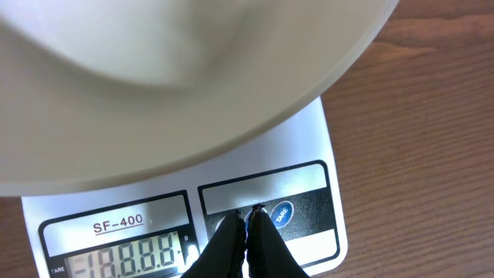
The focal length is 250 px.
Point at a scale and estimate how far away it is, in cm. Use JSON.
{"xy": [309, 135], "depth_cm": 13.4}
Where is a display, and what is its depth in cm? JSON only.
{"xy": [132, 253], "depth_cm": 12.1}
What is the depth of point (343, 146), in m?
0.159
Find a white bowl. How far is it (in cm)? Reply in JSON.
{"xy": [154, 69], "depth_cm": 11.4}
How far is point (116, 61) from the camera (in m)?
0.111
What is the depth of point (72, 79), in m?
0.099
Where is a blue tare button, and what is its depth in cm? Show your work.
Location: (281, 211)
Edges: (275, 206), (289, 220)
Apparent size = √((289 - 275)² + (220 - 206)²) = 20 px
True size ≈ 1.1 cm
Distance = focal length × true size / apparent size = 250 × 1.1 / 20 = 13.8 cm
